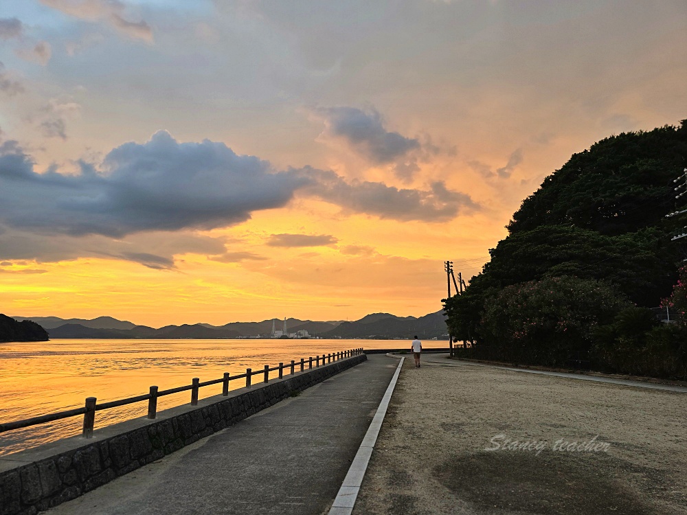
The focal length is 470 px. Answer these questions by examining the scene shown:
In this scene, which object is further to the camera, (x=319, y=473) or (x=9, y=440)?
(x=9, y=440)

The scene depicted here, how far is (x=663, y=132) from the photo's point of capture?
5500 cm

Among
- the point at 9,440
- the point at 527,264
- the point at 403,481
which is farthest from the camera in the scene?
the point at 527,264

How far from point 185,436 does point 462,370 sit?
21532mm

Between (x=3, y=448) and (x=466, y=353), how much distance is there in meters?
36.9

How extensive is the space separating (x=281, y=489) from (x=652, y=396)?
13993 millimetres

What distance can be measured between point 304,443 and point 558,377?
1768cm

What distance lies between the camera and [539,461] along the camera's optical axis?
7.50 m

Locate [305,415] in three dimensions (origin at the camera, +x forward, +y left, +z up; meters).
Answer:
(12.36, 1.01, -4.20)

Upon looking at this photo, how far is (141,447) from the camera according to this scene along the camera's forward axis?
766 cm

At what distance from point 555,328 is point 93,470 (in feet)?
83.8

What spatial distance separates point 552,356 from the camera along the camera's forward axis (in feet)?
90.2

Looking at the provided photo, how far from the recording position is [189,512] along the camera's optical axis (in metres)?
5.52

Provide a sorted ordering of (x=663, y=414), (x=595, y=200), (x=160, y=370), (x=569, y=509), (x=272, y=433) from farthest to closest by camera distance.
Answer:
(x=160, y=370)
(x=595, y=200)
(x=663, y=414)
(x=272, y=433)
(x=569, y=509)

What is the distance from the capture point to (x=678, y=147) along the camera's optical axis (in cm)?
5259

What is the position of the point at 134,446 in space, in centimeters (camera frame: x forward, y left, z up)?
(750, 336, -305)

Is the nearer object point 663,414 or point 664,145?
point 663,414

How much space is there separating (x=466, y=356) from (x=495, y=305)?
13192mm

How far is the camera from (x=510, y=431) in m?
9.75

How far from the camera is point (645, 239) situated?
4006cm

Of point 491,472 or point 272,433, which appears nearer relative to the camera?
point 491,472

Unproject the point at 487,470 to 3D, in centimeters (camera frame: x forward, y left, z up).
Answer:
(705, -218, -322)

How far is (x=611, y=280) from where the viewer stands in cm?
3453
